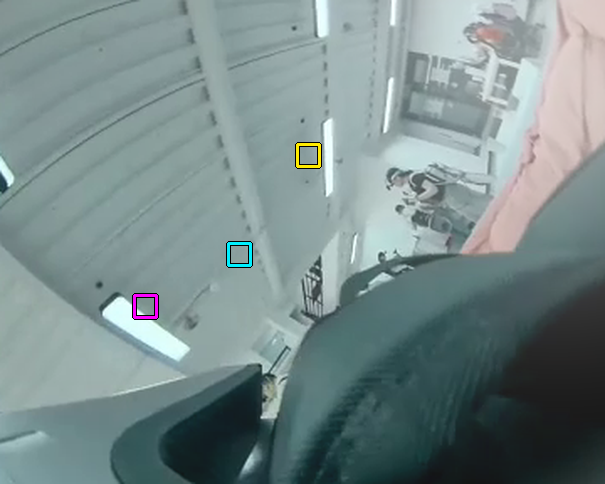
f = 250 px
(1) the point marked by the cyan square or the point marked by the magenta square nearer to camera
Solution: The point marked by the magenta square.
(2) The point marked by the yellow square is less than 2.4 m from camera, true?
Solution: No.
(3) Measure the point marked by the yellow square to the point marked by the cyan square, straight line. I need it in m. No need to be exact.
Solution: 1.8 m.
